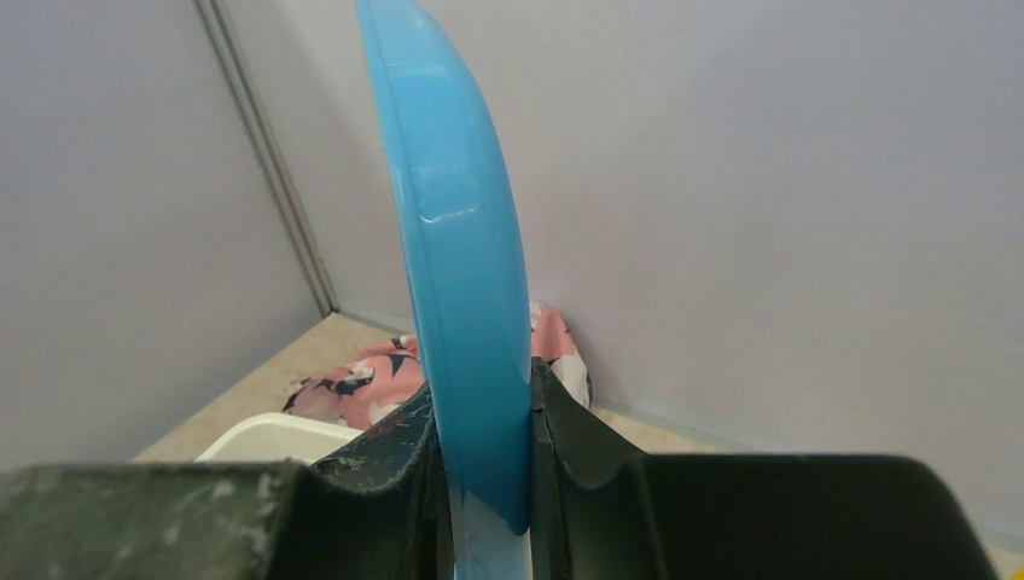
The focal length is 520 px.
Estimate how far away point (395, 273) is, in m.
0.869
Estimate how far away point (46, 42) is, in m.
0.607
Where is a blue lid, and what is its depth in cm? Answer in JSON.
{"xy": [446, 162], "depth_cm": 8.6}
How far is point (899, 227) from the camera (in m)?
0.441
